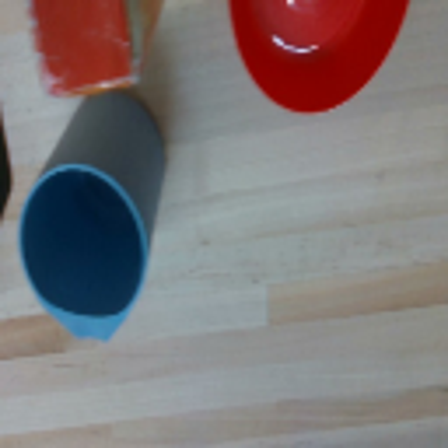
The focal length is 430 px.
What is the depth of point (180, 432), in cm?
44.2
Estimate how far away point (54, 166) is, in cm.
24.7
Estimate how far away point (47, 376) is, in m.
0.417
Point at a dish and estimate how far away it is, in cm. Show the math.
Pixel: (316, 47)
Edge pixels: (243, 56), (383, 56)
Apparent span = 383 − 243 = 140 px
True span ≈ 9.3 cm
Distance = focal length × true span ÷ apparent span = 430 × 9.3 ÷ 140 = 28.6 cm
